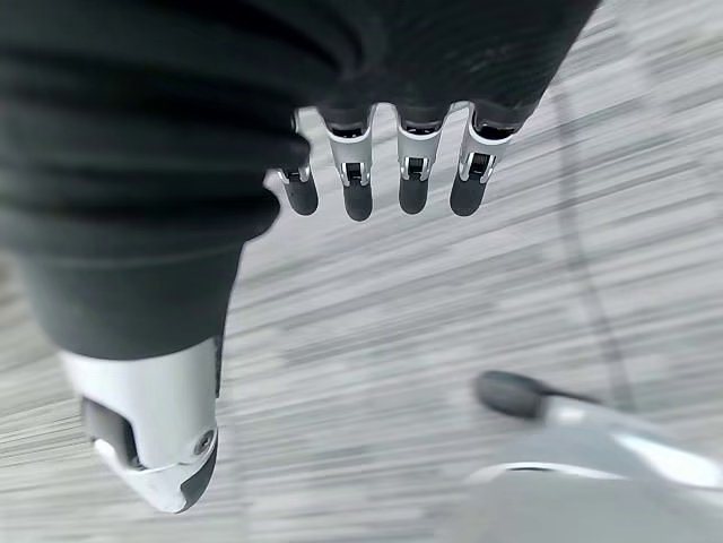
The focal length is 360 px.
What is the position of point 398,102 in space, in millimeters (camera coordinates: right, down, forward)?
(11, -37, 71)

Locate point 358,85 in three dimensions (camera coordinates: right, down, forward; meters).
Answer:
(0.002, -0.033, 0.058)

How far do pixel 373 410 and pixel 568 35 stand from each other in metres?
0.630

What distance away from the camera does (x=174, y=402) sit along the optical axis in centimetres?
6.4

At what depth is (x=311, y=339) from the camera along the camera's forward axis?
0.700 m

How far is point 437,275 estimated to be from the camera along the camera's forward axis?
1.977 ft

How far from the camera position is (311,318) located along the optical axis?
705mm

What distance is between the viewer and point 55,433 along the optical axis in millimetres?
990

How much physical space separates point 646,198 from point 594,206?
6.1cm

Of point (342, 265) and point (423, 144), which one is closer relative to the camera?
point (423, 144)

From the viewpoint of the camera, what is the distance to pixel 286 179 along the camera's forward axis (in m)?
0.140

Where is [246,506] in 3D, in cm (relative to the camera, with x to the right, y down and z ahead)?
(-19.4, 43.5, 71.4)

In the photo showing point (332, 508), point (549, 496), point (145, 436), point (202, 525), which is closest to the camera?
point (145, 436)

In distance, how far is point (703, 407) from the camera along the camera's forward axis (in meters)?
0.443

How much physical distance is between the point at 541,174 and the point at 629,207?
125 millimetres

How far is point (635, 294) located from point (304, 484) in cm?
61.9

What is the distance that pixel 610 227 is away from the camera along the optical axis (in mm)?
505

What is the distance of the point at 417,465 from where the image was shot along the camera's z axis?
0.595 metres

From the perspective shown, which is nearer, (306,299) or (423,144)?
(423,144)

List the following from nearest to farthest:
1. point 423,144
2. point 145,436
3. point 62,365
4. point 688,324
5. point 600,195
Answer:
point 145,436, point 423,144, point 688,324, point 600,195, point 62,365

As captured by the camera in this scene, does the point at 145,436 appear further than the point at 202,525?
No

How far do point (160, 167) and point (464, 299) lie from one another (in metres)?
0.579

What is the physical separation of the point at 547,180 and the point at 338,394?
49.7 cm
